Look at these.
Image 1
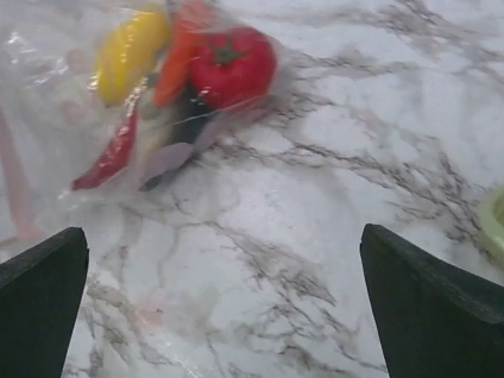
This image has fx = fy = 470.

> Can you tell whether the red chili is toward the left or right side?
left
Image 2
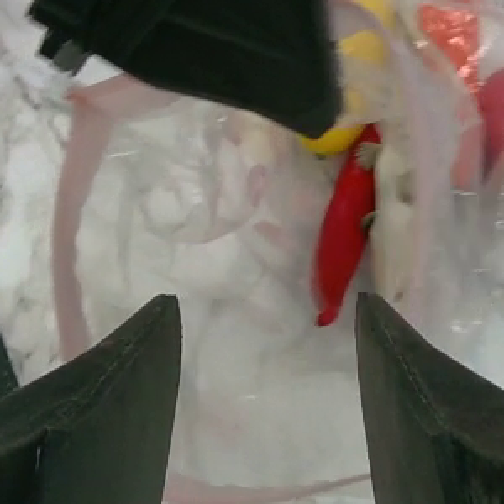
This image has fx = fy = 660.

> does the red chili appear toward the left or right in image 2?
right
